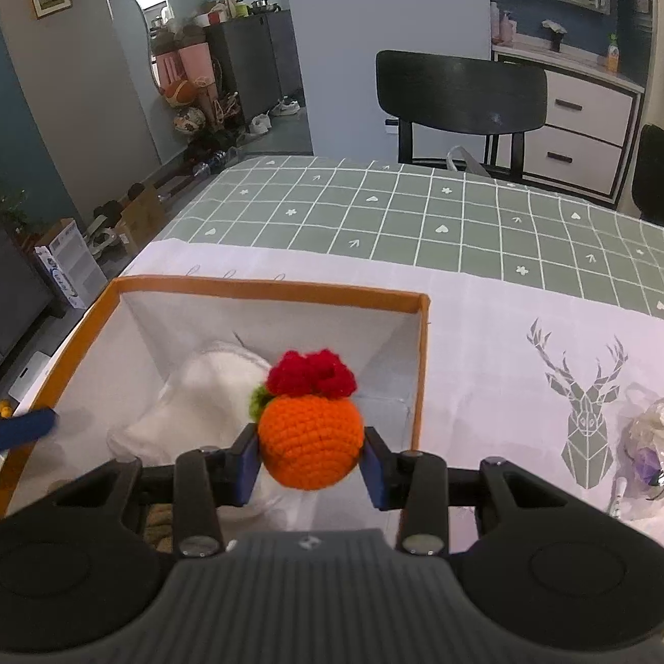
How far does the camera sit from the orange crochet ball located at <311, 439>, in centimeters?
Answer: 10.9
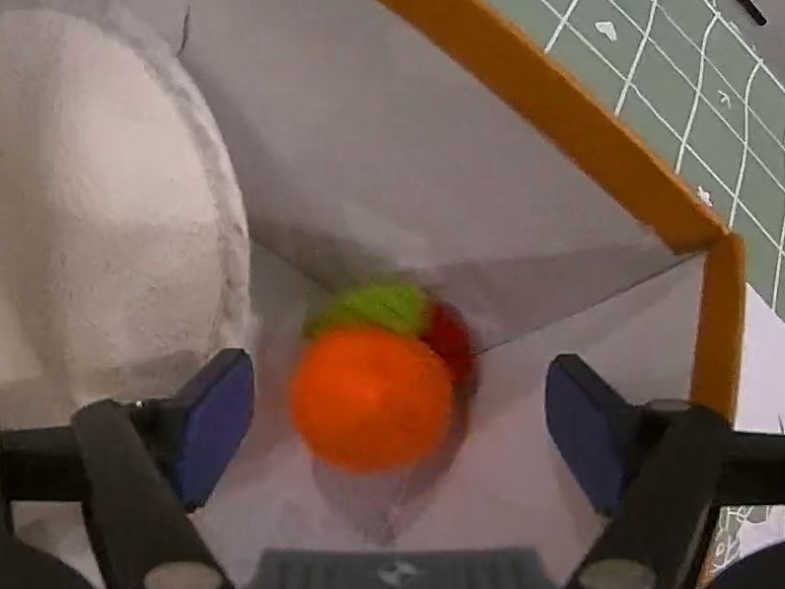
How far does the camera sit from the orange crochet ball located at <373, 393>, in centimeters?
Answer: 16.2
